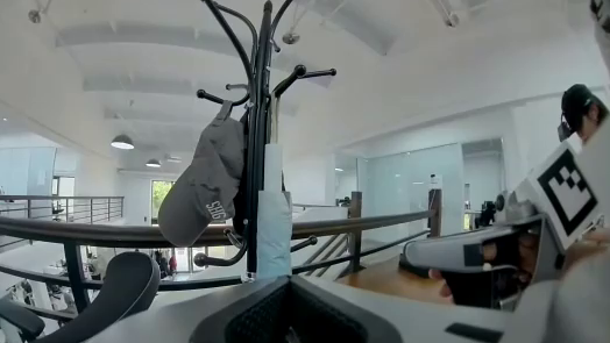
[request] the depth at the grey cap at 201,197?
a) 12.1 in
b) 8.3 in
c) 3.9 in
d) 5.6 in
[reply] a)
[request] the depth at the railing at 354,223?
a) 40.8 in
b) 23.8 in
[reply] a)
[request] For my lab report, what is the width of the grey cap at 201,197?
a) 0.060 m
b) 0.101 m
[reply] b)
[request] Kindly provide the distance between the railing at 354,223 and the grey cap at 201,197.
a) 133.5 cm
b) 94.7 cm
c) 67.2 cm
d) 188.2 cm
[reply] b)
